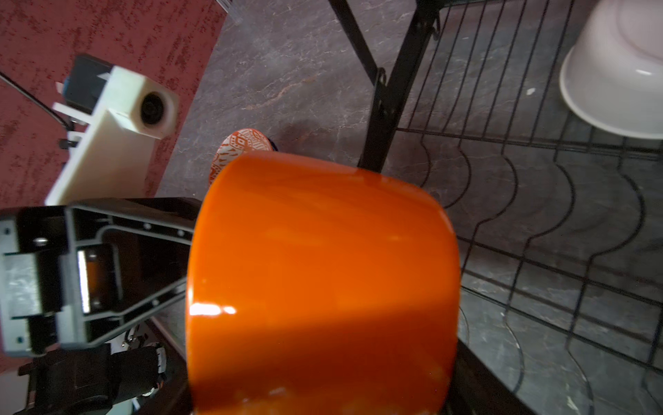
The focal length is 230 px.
Query: From the camera, how far is point (277, 275), in centimetres? Round it.
Result: 6
Query: From where this photo was taken, how far away is point (480, 334), in centimetres? Round it.
Result: 20
Query: Less than 30 cm between the lens and point (98, 67)?
Result: yes
